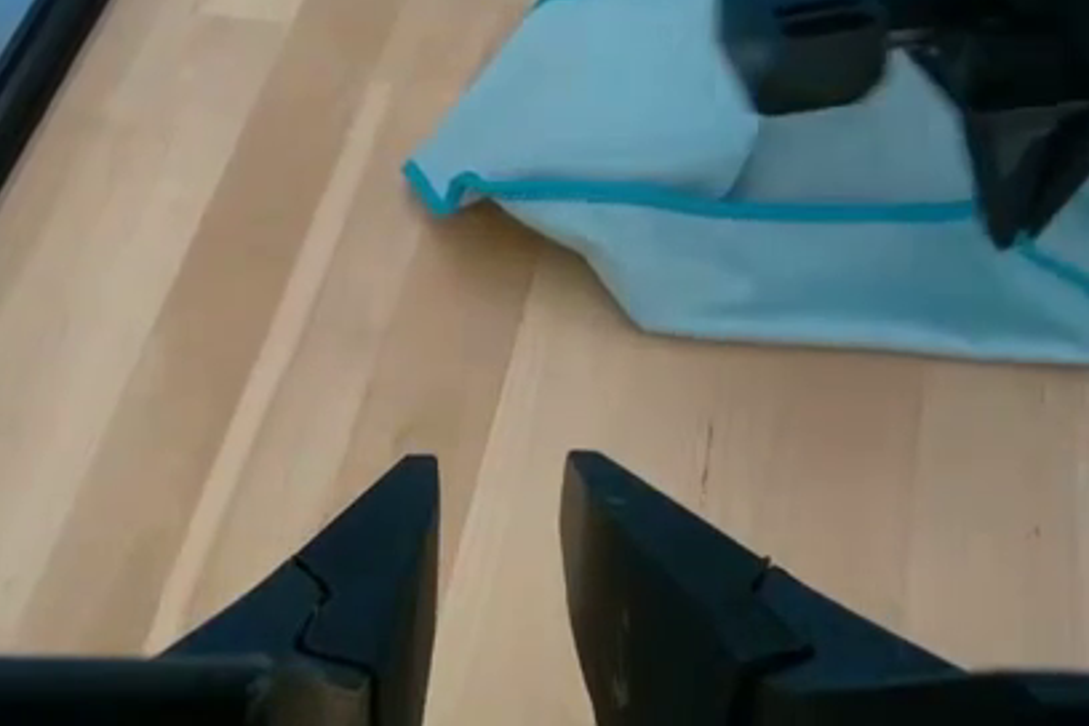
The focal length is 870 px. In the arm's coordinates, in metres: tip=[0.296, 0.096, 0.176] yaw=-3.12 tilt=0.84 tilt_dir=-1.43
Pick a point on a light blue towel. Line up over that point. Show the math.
Light blue towel: at (767, 198)
Going straight down, the gripper lands at: (534, 669)
Error right in the image ≈ 0.096 m
Error up in the image ≈ 0.162 m
Image right, in the arm's axes = (cos(yaw), sin(yaw)) = (cos(-3.12), sin(-3.12)) = (-1.000, -0.022)
Image up, in the arm's axes = (-sin(yaw), cos(yaw)) = (0.022, -1.000)
Move = error right × image right + error up × image up = 0.096 × (-1.000, -0.022) + 0.162 × (0.022, -1.000) = (-0.092, -0.164) m
Target = tip + move = (0.296, 0.096) + (-0.092, -0.164) = (0.204, -0.068) m
Length of the move = √((-0.092)² + (-0.164)²) = 0.188 m
Already lined up (within 0.02 m)? 0.188 ≥ 0.02, so no
